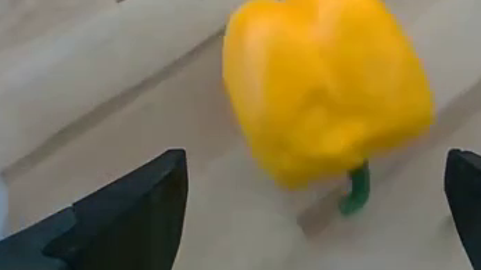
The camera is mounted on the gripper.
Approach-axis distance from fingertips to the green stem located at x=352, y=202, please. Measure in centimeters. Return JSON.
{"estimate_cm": 9}

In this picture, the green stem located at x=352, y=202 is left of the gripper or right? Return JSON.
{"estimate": "right"}

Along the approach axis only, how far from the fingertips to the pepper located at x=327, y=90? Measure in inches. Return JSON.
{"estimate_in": 2}

